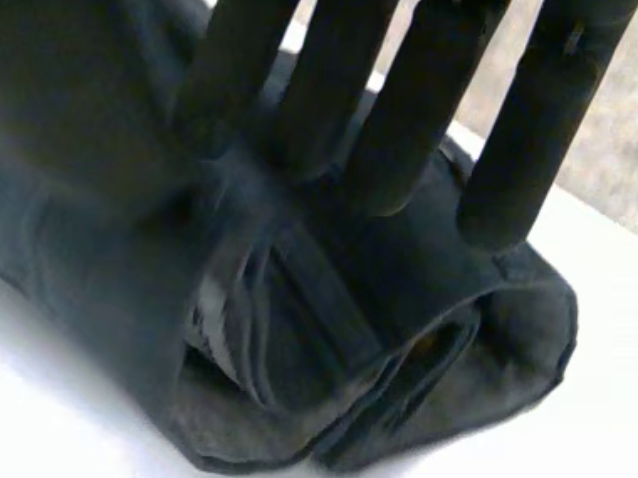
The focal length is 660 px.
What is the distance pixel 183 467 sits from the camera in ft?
0.703

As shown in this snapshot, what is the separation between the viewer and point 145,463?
8.26 inches

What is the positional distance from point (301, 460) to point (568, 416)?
0.528 feet

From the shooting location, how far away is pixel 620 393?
1.193ft

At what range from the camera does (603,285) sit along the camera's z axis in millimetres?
477

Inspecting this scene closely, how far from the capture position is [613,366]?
385 mm

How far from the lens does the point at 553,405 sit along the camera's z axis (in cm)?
32.9

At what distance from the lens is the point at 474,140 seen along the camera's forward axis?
2.067 feet

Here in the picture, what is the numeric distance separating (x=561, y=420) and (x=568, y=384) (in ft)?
0.108

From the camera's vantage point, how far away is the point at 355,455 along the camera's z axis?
237 millimetres

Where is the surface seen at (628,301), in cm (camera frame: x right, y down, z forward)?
(21.5, 4.3, 47.0)

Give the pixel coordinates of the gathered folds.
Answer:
(309, 327)

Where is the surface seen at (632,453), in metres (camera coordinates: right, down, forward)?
(0.150, 0.103, 0.323)
